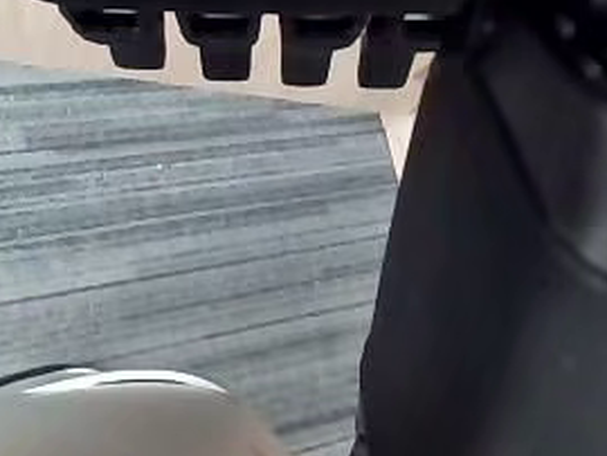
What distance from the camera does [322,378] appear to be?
64.6 cm

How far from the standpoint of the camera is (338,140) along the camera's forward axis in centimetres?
68.1

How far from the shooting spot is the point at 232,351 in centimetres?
62.2

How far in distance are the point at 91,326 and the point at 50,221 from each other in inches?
3.87

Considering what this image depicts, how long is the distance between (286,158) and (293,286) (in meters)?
0.12

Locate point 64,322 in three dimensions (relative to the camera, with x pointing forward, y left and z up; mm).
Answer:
(578, 205, -80)

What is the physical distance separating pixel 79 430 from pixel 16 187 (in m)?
0.53

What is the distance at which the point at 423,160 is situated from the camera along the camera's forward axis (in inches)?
2.55

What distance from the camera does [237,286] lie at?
2.067ft

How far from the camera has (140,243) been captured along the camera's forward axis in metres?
0.61

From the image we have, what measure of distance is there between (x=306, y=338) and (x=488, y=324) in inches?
23.68

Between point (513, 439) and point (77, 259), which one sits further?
point (77, 259)

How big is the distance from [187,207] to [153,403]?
1.727 ft

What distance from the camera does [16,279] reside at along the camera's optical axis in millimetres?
568

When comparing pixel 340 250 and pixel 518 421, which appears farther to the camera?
pixel 340 250

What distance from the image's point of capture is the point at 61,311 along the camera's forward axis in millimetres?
578

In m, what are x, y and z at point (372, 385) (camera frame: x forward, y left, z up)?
(0.078, -0.008, -0.017)

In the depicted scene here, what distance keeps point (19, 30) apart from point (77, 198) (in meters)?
0.16

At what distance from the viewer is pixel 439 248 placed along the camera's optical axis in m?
0.06

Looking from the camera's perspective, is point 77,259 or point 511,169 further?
point 77,259

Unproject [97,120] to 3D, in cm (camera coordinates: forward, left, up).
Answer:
(60.0, 18.9, 9.9)
